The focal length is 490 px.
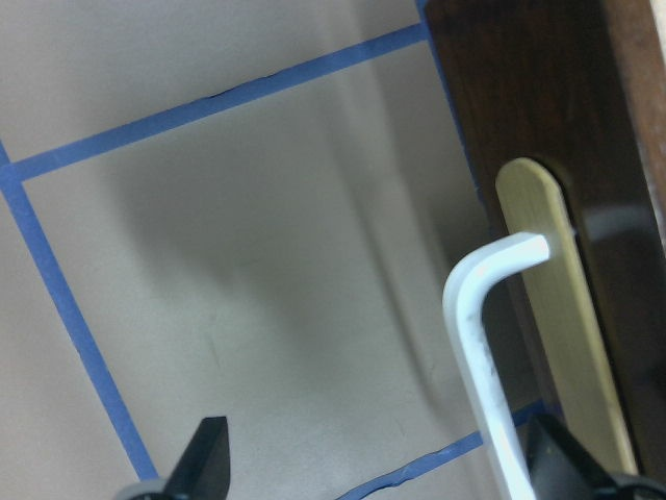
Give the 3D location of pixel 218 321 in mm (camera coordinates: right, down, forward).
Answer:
(-71, 42, 280)

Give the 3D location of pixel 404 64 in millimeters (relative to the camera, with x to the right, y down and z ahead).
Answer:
(36, -106, 278)

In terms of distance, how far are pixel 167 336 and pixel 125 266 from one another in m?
0.046

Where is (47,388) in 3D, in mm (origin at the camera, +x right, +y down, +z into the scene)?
(-162, 77, 268)

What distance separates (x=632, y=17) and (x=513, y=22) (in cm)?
4.3

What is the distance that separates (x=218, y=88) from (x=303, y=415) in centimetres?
19.7

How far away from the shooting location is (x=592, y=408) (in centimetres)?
18.1

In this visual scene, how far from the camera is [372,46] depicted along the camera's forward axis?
273 mm

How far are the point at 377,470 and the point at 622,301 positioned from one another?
0.218m

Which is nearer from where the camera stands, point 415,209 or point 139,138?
point 139,138

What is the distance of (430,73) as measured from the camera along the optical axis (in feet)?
0.926

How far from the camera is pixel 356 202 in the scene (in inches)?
11.23

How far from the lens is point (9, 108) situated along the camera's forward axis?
244mm

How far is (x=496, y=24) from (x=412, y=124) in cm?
12.0

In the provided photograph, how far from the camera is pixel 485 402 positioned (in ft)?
0.581

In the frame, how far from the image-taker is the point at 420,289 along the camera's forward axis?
0.302m

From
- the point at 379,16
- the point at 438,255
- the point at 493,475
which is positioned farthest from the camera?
the point at 493,475

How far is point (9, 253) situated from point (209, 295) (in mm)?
104

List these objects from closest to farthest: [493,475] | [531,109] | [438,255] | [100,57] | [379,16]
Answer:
[531,109] < [100,57] < [379,16] < [438,255] < [493,475]

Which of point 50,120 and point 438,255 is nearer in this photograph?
point 50,120

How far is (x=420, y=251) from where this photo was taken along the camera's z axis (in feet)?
0.977

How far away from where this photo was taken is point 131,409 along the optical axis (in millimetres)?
279

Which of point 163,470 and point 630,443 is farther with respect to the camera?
point 163,470
